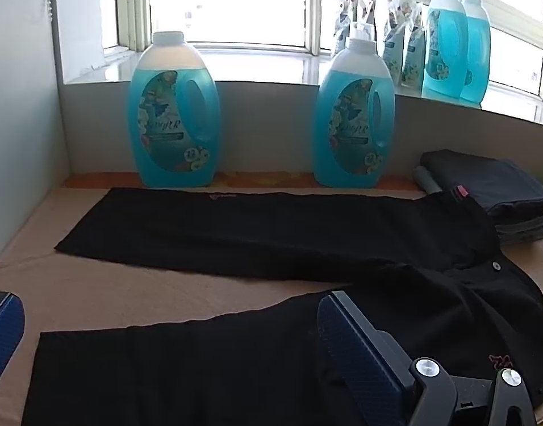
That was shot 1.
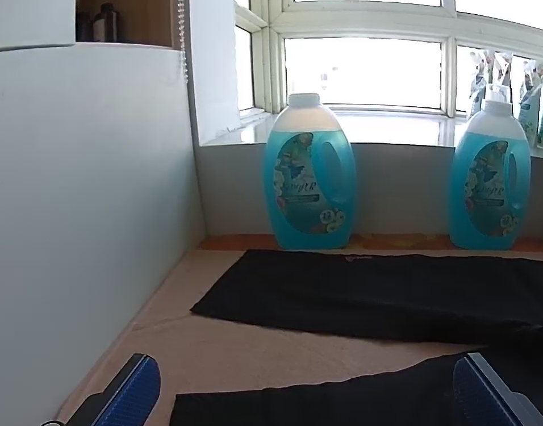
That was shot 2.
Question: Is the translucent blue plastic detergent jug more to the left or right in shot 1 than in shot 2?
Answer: left

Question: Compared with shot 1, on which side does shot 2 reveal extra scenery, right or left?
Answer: left

